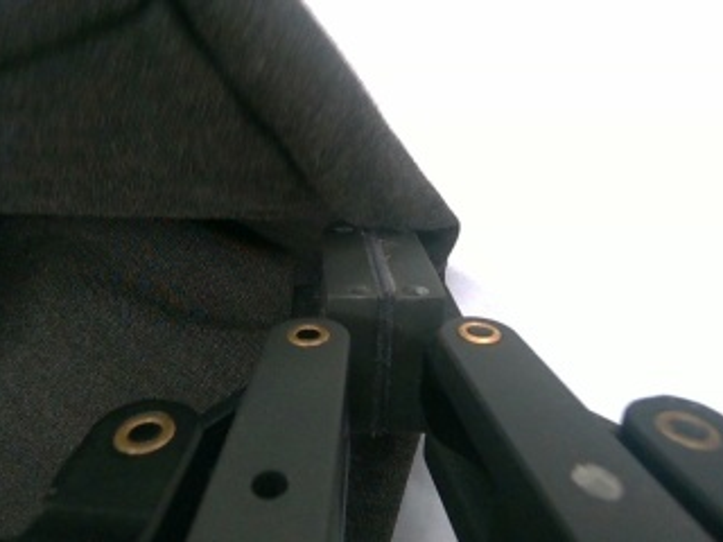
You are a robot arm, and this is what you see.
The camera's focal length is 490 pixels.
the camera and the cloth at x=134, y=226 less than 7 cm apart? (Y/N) N
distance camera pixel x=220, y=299 Around 12.9 cm.
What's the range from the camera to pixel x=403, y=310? Around 8.4 cm.
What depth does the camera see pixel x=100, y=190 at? The camera is 11.0 cm from pixel x=100, y=190.
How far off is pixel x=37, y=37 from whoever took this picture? 9.2 cm.
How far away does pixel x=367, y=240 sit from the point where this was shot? 10.8 cm from the camera.
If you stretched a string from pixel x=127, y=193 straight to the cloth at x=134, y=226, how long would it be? About 1.9 cm.
